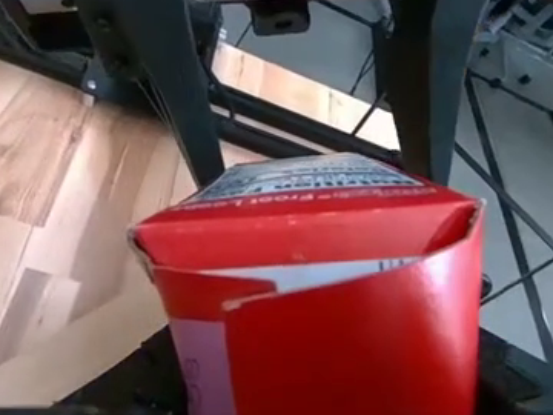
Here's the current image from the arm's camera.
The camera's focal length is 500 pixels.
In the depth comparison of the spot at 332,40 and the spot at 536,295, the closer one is the spot at 536,295.
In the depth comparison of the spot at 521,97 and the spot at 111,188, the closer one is the spot at 111,188.
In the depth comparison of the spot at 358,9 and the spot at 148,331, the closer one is the spot at 148,331.
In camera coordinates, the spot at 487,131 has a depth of two hundred eighty-four centimetres.
